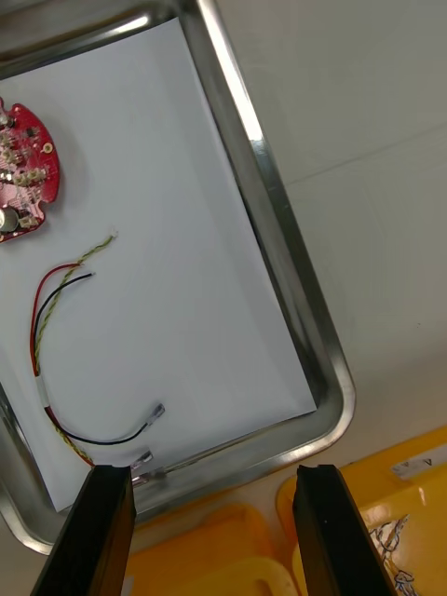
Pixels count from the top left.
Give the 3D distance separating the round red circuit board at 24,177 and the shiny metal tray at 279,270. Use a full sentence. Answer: Between the round red circuit board at 24,177 and the shiny metal tray at 279,270, the distance is 18.1 centimetres.
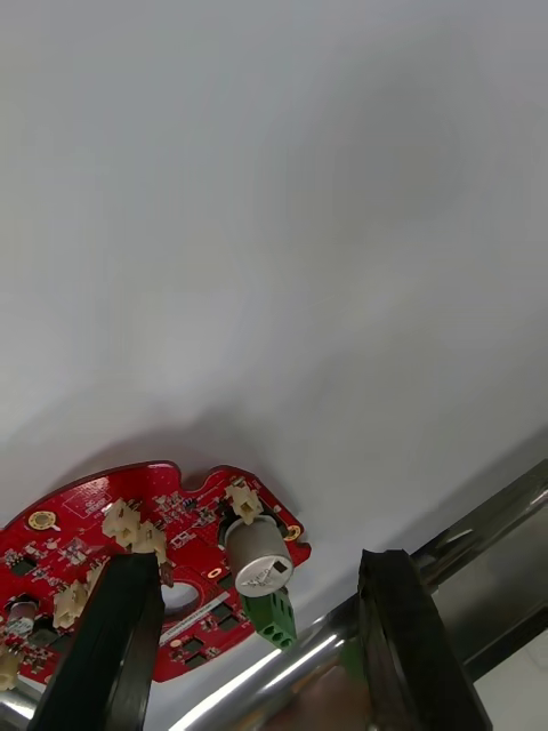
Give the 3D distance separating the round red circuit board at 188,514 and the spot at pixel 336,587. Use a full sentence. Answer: Between the round red circuit board at 188,514 and the spot at pixel 336,587, the distance is 6.7 centimetres.
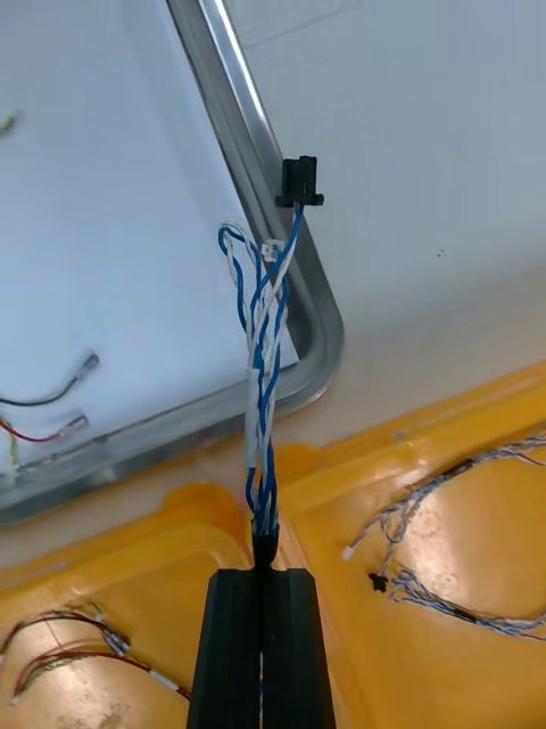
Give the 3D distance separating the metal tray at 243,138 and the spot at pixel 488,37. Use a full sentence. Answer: Between the metal tray at 243,138 and the spot at pixel 488,37, the distance is 15.1 centimetres.
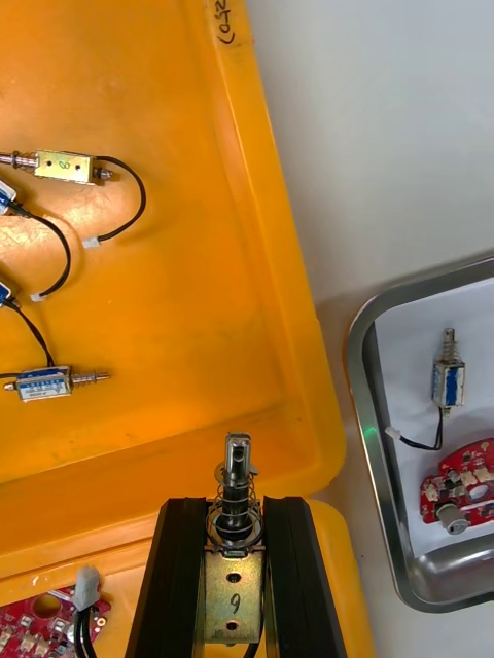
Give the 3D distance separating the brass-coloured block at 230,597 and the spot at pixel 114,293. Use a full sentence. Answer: Between the brass-coloured block at 230,597 and the spot at pixel 114,293, the distance is 18.9 centimetres.
